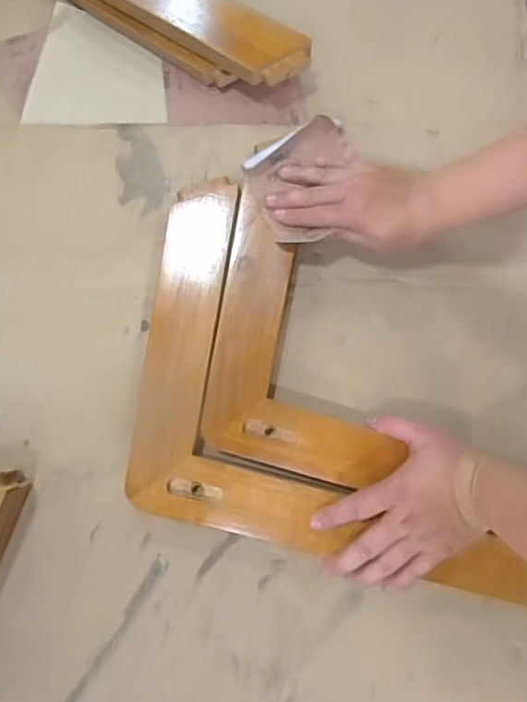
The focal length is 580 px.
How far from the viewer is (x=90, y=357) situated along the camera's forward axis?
22.78 inches

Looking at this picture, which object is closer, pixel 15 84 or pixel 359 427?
pixel 359 427

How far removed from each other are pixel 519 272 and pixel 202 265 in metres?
0.313

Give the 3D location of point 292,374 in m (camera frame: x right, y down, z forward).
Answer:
(0.030, 0.012, 0.568)

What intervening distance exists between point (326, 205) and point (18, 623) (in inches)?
17.95

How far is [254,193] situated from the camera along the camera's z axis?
1.805 ft

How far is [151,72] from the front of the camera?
59.4cm

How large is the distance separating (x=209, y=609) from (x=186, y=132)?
0.450m

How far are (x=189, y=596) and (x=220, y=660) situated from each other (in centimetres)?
5.5

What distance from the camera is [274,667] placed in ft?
1.835

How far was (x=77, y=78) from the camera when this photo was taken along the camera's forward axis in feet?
1.944

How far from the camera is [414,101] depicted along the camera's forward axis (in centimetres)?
58.9

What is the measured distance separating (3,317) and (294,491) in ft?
1.071

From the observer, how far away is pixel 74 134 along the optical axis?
0.589 meters

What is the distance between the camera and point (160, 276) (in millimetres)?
563

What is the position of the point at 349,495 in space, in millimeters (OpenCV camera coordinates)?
(75, 111, 518)

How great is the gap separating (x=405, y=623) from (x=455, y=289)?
0.993 ft

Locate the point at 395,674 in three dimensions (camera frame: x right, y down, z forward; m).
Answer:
(0.117, 0.267, 0.561)

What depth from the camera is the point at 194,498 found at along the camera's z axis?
547 millimetres
